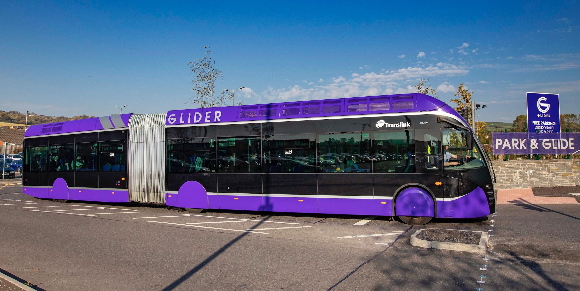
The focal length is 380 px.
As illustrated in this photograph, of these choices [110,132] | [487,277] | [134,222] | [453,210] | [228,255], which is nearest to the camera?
[487,277]

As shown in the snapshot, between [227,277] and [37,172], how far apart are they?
1474cm

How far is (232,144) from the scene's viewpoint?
38.7ft

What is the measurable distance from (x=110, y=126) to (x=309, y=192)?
8.44 m

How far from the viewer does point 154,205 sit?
48.3 feet

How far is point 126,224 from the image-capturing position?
35.5 feet

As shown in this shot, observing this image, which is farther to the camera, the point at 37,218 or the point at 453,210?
the point at 37,218

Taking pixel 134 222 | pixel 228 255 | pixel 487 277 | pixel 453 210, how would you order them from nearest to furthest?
1. pixel 487 277
2. pixel 228 255
3. pixel 453 210
4. pixel 134 222

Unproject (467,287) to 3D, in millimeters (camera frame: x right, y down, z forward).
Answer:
(2452, 1954, 5191)

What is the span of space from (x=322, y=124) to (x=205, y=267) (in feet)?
18.0

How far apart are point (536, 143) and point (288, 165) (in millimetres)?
14015

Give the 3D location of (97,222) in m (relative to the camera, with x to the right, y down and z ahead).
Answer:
(-5.78, 2.31, 11.32)

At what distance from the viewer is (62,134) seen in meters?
15.8

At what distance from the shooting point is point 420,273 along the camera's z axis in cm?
590

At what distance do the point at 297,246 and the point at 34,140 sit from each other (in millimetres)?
14738

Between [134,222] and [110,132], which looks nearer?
[134,222]

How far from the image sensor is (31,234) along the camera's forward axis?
31.9ft

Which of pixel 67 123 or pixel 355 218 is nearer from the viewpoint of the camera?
pixel 355 218

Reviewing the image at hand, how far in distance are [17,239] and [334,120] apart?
8.47 m

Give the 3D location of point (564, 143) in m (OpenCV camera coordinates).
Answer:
(13.42, -0.12, 18.42)

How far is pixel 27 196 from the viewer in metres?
19.3

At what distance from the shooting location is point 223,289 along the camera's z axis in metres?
5.37

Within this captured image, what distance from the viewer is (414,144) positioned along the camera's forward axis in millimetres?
9648
